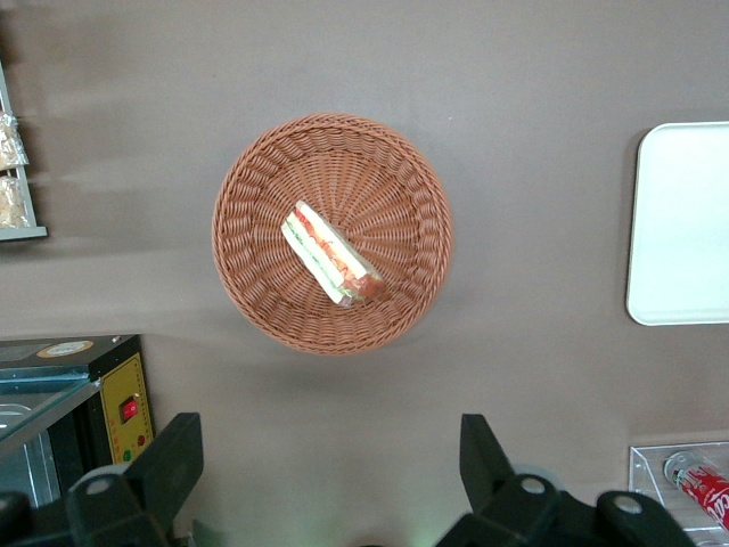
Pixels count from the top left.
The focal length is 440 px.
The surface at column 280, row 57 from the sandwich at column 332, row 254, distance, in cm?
~26.5 centimeters
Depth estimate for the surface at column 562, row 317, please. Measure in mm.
~610 millimeters
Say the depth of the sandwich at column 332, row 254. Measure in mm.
~496 millimeters
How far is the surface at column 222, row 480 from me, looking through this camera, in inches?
~25.9 inches
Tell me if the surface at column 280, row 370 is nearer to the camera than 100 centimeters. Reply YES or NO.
YES
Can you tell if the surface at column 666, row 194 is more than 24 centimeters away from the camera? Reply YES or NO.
YES
